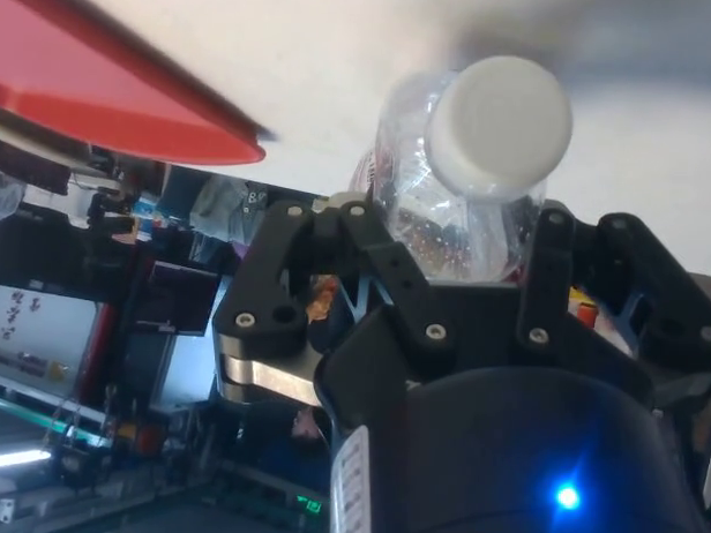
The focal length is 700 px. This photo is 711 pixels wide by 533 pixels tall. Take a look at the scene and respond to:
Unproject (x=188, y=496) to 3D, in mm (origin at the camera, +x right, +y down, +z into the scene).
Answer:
(-1032, 1426, 4357)

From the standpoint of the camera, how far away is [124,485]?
3837 mm

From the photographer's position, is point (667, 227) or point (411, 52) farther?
point (667, 227)

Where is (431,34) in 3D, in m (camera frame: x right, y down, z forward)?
(0.027, -0.083, 0.254)

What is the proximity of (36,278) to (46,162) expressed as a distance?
87.8 cm

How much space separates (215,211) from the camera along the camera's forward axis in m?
2.155

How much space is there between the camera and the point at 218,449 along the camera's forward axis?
4740 millimetres

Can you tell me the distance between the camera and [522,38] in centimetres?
23.8

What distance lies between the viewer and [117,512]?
12.173 ft

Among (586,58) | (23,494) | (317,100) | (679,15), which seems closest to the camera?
(679,15)

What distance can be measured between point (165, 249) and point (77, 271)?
495mm

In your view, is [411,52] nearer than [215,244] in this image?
Yes

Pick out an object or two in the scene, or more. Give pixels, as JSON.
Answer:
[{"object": "white cap", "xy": [500, 122]}]

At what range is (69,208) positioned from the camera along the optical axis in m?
2.349

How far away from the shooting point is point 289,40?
30.0cm

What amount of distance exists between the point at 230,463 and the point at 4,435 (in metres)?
1.426

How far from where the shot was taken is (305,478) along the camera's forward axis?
15.819ft

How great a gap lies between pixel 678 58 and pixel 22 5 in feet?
0.827
